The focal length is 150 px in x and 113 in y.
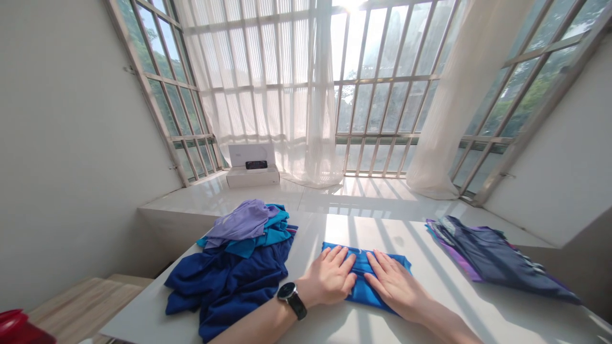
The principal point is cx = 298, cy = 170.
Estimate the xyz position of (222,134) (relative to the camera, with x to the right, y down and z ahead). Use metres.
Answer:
(-0.617, -0.394, 1.206)

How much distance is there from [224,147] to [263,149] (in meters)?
0.370

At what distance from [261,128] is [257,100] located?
23.9cm

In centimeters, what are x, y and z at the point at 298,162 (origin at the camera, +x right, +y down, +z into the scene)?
(0.4, -8.9, 113.0)

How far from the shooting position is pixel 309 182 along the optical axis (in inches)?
43.85

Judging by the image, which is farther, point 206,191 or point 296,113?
point 206,191

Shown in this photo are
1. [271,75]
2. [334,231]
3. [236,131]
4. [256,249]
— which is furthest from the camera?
[236,131]

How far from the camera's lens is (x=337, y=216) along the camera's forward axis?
61.9 cm

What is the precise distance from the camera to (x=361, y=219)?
1.861 ft

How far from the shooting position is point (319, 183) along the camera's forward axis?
3.534 ft

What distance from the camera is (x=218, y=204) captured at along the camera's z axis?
1.521m

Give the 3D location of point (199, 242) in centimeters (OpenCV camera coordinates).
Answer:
(-30.8, 29.6, 46.1)

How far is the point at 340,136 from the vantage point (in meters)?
1.099

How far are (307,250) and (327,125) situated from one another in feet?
3.040

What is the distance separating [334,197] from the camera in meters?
1.373

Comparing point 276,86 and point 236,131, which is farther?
point 236,131

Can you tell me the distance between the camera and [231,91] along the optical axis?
1024mm

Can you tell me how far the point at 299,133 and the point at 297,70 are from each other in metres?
0.477

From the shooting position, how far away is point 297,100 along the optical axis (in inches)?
38.81

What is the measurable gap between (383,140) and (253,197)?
4.645ft

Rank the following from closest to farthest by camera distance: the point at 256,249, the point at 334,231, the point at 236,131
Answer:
the point at 256,249 < the point at 334,231 < the point at 236,131

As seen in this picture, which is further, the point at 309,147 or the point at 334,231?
the point at 309,147

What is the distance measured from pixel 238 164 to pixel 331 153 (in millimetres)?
726
